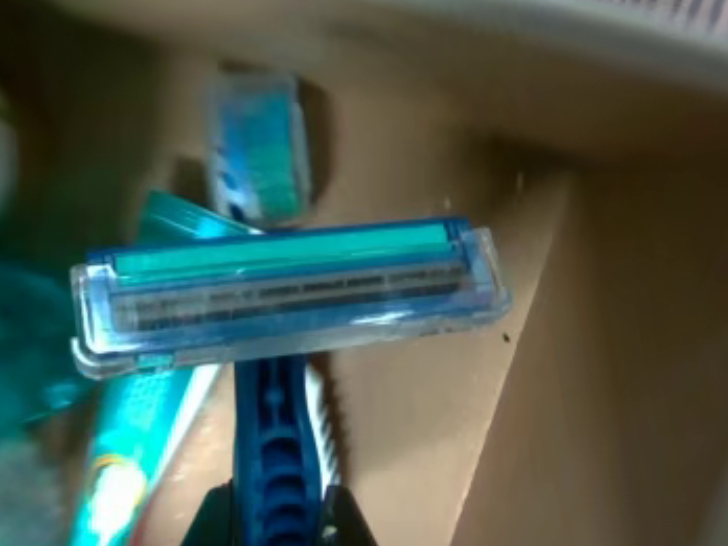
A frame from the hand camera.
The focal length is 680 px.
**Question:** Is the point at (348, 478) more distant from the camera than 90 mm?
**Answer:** yes

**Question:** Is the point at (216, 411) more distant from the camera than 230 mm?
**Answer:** no

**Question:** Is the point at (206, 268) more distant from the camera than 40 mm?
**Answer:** yes

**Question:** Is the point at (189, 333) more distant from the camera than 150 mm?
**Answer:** no

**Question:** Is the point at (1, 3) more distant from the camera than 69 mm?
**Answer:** yes

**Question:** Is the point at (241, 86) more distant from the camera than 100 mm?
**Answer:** yes

